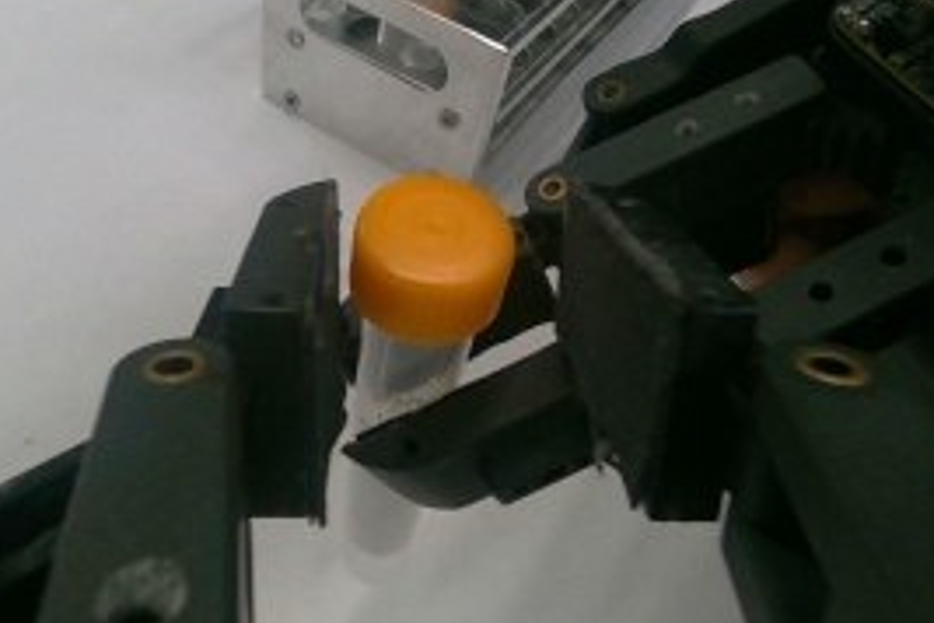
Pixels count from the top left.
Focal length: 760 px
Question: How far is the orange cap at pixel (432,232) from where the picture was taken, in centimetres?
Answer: 9.8

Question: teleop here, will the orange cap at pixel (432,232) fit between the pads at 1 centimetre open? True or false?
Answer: False

